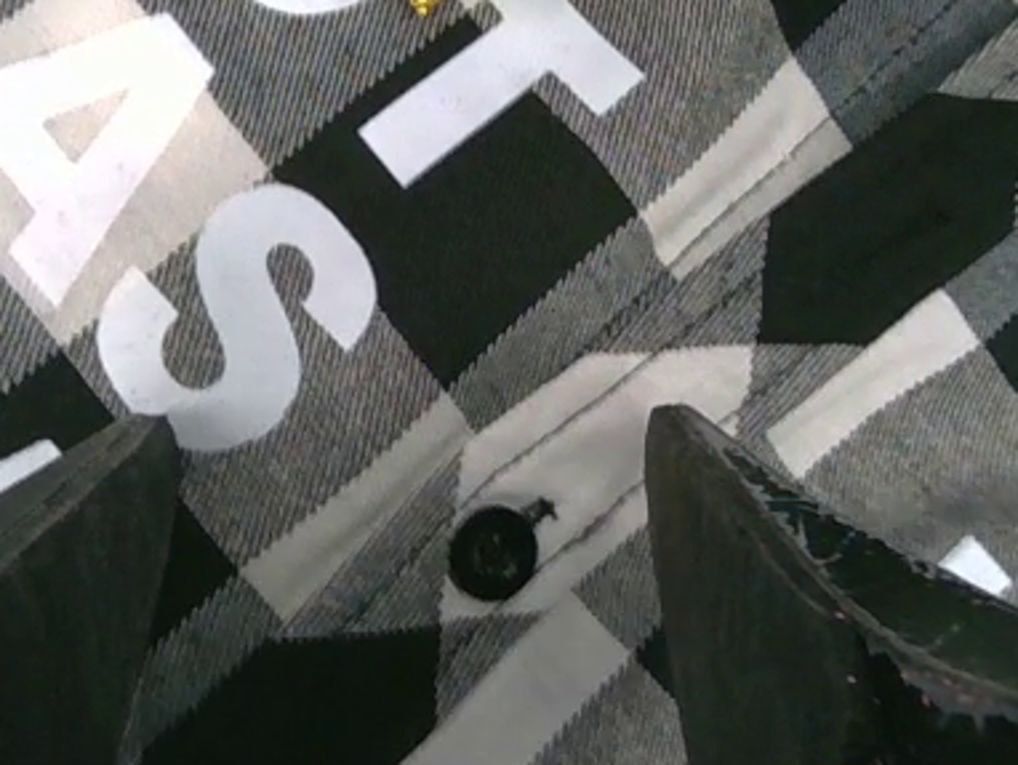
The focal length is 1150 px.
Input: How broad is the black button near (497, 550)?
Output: The black button near (497, 550): about 1.2cm.
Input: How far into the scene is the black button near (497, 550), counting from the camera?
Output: Roughly 15.6cm.
